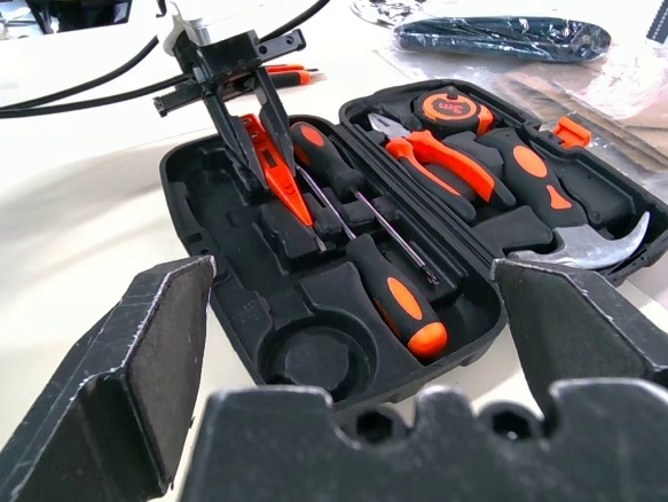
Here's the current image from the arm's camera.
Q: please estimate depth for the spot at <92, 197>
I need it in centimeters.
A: Close to 33.9 centimeters.
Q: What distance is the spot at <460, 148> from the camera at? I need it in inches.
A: About 13.8 inches from the camera.
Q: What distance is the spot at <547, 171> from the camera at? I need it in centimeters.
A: About 32.1 centimeters from the camera.
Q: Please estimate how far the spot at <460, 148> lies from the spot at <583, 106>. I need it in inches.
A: About 5.9 inches, straight-line.
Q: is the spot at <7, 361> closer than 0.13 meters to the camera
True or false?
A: False
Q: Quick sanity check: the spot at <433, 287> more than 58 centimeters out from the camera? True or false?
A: False
